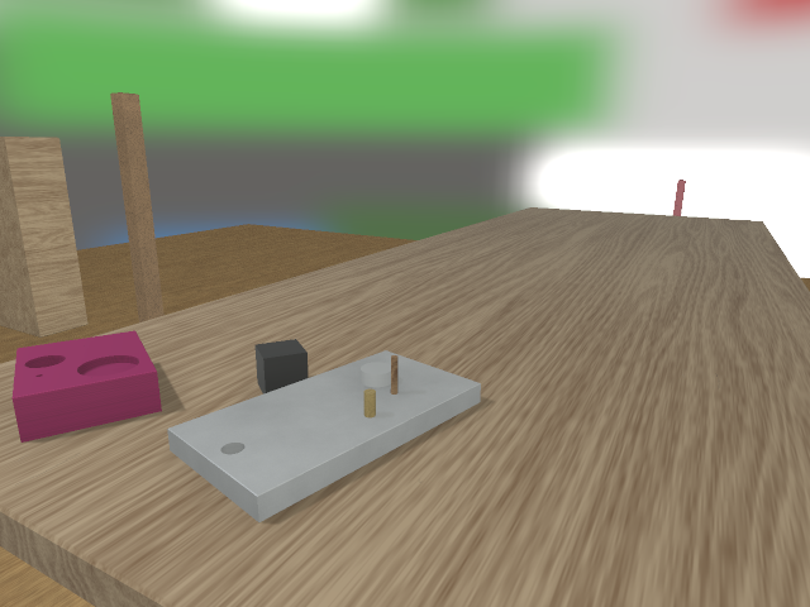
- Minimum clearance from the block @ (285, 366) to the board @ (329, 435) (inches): 0.3
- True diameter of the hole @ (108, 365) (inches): 1.6
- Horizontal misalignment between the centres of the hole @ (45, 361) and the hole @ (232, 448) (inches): 7.6
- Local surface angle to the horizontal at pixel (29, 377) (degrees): 0
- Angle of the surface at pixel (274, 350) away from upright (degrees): 89
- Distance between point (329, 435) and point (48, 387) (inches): 7.7
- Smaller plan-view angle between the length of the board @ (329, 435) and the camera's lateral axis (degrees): 47
